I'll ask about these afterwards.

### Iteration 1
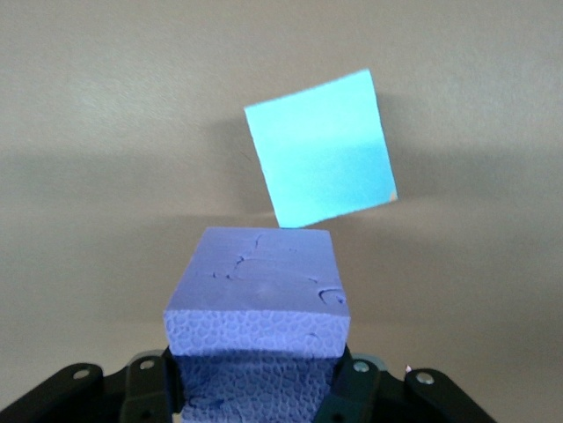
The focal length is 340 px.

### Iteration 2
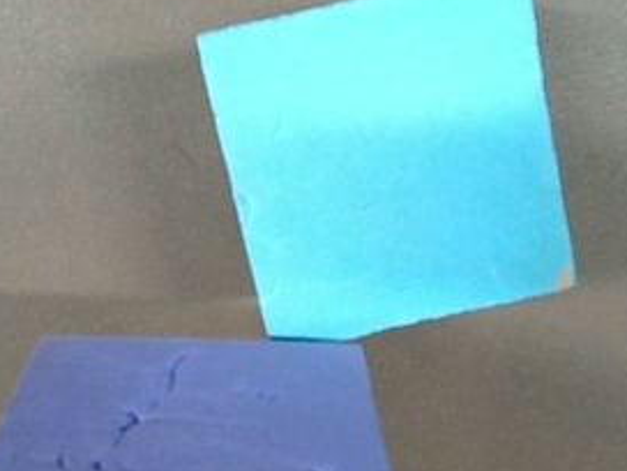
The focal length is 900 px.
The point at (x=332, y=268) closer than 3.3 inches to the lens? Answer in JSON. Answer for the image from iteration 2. {"estimate": false}
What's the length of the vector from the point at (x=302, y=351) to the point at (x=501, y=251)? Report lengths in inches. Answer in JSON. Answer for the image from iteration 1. {"estimate_in": 7.2}
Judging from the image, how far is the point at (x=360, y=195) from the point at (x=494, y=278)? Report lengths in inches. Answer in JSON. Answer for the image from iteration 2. {"estimate_in": 1.2}
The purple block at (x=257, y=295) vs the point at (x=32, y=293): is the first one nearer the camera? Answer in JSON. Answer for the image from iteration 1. {"estimate": true}
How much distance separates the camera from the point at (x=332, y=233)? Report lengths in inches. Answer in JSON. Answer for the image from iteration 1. {"estimate_in": 8.9}
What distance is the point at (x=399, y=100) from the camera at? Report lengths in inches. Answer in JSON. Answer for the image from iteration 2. {"estimate_in": 6.4}
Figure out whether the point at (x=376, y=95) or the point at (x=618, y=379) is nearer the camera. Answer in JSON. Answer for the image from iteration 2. {"estimate": "point at (x=376, y=95)"}
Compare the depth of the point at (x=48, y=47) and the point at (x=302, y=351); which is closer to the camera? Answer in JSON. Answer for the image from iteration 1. {"estimate": "point at (x=302, y=351)"}
